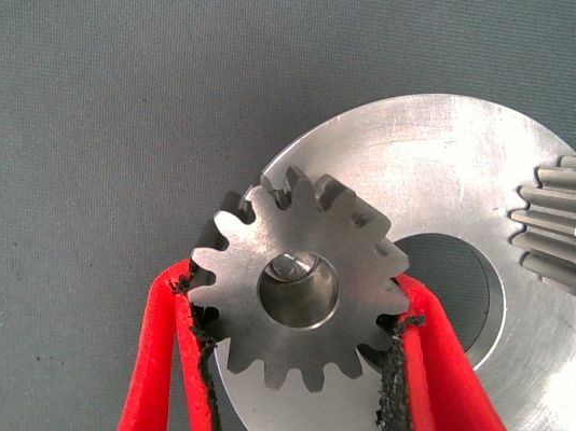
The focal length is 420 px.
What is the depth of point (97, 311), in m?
0.133
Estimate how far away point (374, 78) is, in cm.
13.2
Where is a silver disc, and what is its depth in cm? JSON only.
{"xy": [441, 162], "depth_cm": 12.1}
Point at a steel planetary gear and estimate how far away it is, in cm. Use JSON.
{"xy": [302, 264], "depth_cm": 9.4}
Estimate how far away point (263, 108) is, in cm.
13.1
